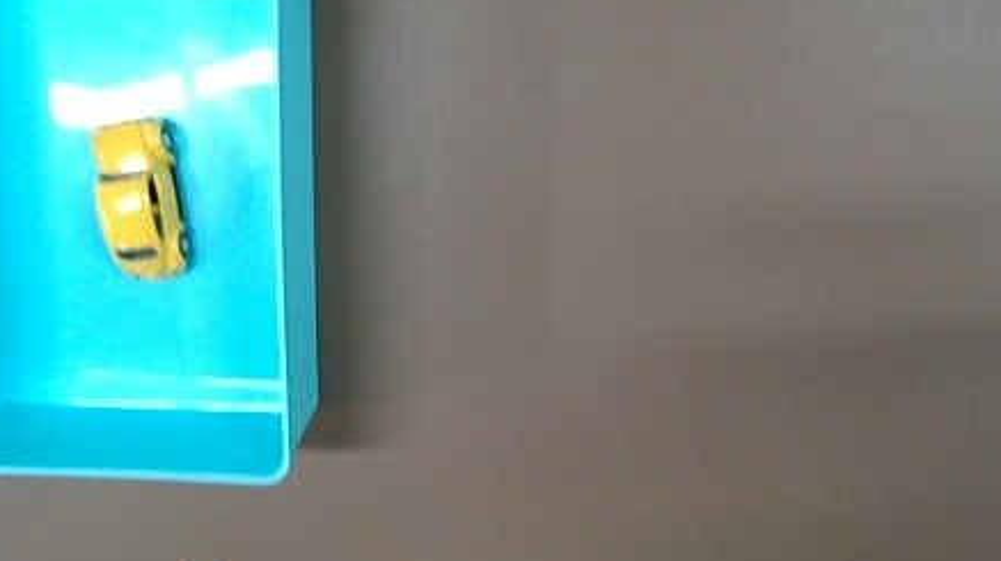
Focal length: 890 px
Q: how big is the car at x=143, y=195 lengthwise
Use a full sentence.
A: Judging from the image, the car at x=143, y=195 is about 102 millimeters long.
Q: Give me the direct distance from the car at x=143, y=195 to the bin at x=298, y=191. Use a full sentence.
A: The actual distance between the car at x=143, y=195 and the bin at x=298, y=191 is close to 105 millimeters.
Q: How far away from the viewer does the bin at x=298, y=191 sit? Use a full sentence.
A: The bin at x=298, y=191 has a depth from the camera of 543 millimeters.
